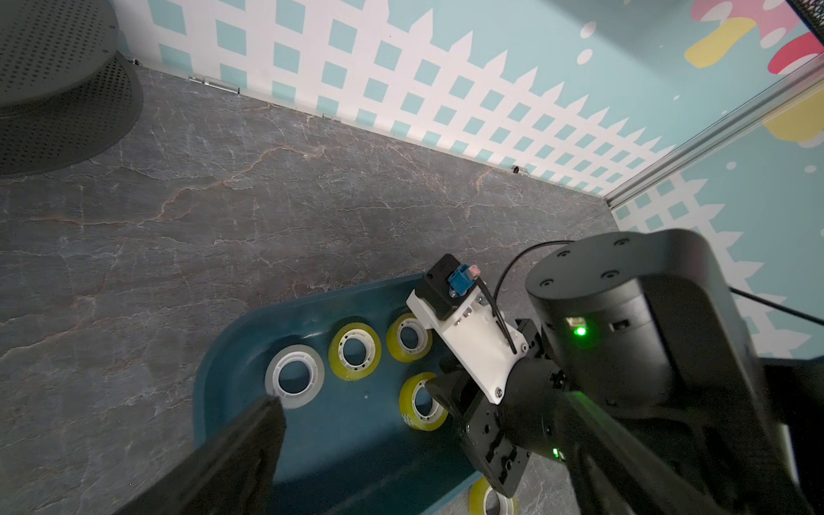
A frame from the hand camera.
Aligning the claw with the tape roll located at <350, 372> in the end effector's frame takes 6.0 centimeters to the left and 12.6 centimeters down.
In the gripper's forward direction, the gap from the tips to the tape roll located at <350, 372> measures 12.6 centimeters.
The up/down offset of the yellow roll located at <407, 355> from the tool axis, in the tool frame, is 13.6 centimeters down.
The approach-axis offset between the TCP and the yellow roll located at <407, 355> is 15.6 centimeters.
